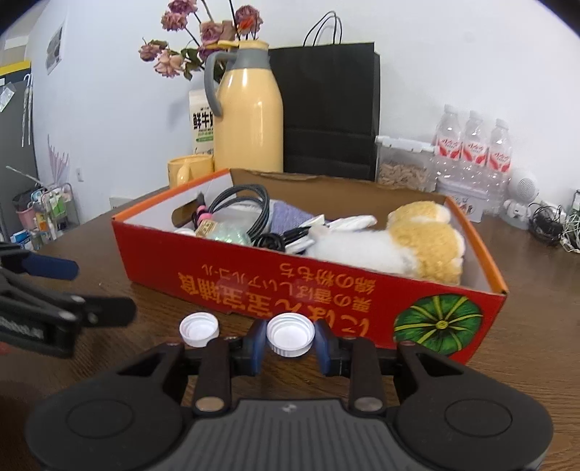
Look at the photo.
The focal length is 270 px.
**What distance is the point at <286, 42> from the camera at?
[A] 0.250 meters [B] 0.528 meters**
[B]

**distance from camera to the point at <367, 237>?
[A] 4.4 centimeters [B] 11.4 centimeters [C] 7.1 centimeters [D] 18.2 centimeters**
[D]

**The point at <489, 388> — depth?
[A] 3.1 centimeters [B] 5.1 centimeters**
[B]

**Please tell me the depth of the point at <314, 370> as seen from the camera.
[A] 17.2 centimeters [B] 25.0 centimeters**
[A]

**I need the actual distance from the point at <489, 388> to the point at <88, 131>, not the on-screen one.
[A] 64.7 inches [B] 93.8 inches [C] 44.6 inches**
[A]

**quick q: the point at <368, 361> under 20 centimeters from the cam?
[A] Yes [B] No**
[A]

